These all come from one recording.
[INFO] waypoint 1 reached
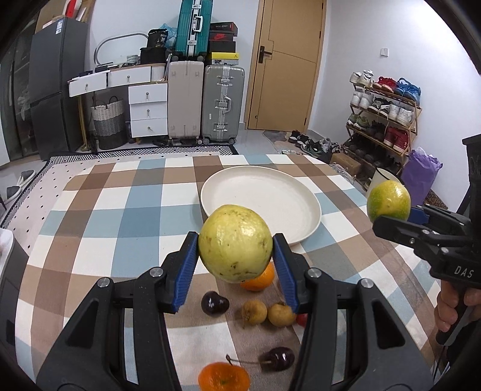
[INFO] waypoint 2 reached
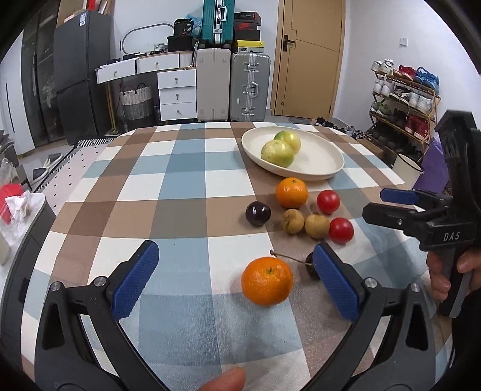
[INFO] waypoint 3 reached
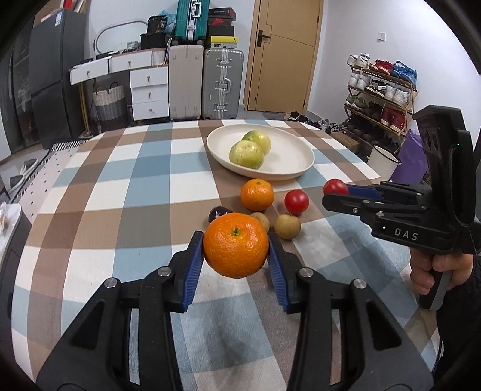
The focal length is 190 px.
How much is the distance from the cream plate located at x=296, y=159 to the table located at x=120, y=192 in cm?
30.8 cm
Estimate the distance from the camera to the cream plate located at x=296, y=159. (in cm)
33.8 cm
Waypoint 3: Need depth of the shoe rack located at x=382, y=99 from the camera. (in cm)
98.7 cm
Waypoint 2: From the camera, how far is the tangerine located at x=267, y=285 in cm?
12.0 cm
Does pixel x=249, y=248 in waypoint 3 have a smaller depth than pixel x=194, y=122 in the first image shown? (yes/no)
yes
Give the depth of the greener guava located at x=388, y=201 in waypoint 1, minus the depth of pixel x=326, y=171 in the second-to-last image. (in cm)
-19.2 cm
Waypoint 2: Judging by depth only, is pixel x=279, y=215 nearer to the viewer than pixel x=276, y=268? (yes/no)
no
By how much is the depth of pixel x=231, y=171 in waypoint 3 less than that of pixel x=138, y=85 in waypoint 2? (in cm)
136.7 cm
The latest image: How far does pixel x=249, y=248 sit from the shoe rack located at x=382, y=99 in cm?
163.6 cm
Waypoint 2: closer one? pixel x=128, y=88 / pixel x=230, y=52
pixel x=230, y=52
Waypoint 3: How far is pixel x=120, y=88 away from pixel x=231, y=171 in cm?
167.1 cm
